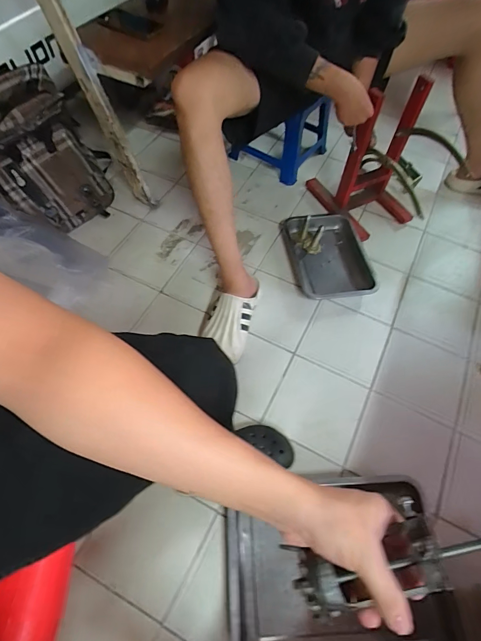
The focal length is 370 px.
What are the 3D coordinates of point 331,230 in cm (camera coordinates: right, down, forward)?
(26.5, -26.3, 108.2)

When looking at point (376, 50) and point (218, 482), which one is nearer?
point (218, 482)

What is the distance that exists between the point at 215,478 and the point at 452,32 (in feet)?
3.786

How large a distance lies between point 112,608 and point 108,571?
56mm

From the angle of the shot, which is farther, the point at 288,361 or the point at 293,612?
the point at 288,361

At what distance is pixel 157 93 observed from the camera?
125.3 cm

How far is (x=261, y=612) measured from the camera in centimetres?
65.4

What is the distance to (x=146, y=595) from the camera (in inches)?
26.01

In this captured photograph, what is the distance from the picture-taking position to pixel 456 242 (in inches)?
41.73

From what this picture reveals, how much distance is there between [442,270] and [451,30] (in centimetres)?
57.5

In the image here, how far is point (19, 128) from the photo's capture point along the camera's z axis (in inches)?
32.15

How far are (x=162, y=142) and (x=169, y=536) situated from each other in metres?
1.173

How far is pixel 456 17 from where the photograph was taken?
86.8 centimetres

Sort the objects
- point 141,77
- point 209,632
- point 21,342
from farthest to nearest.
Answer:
point 141,77, point 209,632, point 21,342

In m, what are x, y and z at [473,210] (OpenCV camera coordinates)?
(0.714, -0.337, 1.136)

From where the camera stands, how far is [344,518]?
11.19 inches

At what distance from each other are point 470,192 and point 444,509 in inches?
37.07

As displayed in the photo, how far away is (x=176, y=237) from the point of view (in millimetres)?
1087

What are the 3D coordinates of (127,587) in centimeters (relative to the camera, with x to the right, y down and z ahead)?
(-20.3, 48.1, 66.6)

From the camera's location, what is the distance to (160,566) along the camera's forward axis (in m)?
0.680

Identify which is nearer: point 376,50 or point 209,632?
point 209,632

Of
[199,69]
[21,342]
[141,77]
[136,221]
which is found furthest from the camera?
[136,221]

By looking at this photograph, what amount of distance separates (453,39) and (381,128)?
1.292 feet
